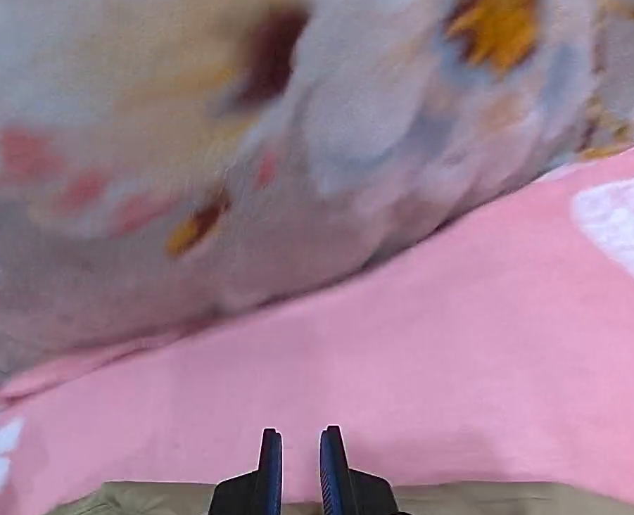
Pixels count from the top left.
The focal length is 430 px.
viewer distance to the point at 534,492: 5.3 inches
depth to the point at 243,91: 7.0 inches
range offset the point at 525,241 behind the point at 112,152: 3.9 inches
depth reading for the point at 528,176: 11.9 inches
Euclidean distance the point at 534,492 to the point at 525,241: 7.3 inches
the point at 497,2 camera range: 7.2 inches
